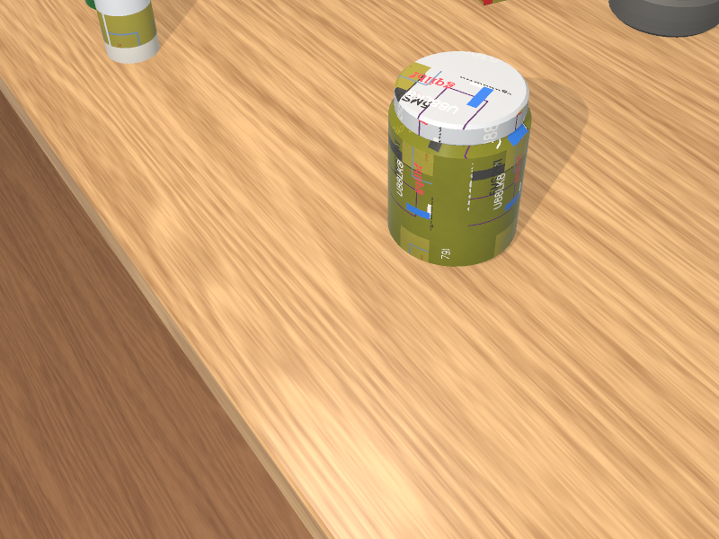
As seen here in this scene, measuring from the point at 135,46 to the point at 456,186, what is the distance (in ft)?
1.168

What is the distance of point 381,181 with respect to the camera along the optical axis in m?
0.668

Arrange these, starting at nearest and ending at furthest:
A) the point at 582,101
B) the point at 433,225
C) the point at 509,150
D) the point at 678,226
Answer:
the point at 509,150, the point at 433,225, the point at 678,226, the point at 582,101

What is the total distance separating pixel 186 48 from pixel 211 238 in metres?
0.243

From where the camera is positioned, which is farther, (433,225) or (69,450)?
(69,450)

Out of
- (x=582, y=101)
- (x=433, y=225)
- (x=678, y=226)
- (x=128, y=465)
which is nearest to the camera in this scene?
(x=433, y=225)

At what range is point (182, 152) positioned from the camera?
2.280ft

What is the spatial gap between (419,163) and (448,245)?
6.4 centimetres

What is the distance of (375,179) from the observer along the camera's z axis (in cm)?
66.9

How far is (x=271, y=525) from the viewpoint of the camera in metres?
1.277

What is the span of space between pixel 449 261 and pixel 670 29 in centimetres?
34.4

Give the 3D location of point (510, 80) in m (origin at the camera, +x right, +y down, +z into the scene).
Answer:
(0.091, -0.113, 0.554)

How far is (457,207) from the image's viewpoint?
561 millimetres

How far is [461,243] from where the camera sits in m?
0.583

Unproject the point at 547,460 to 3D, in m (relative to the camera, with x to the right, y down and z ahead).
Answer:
(0.102, 0.103, 0.501)

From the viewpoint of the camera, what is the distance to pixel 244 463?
1347 millimetres

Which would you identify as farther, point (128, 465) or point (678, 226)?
point (128, 465)

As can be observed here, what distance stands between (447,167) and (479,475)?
176 mm

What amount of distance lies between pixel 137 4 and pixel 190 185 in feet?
0.599

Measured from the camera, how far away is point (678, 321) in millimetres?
570

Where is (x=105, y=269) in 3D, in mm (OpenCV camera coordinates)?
(-447, 1, 1631)

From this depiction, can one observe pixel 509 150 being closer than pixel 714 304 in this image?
Yes

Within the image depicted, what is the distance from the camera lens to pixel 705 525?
0.473m
